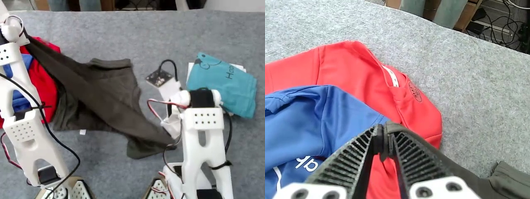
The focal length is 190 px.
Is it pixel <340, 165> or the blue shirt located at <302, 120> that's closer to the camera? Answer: pixel <340, 165>
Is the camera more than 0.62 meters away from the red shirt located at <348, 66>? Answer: No
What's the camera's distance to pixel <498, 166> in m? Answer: Its depth is about 0.263 meters.
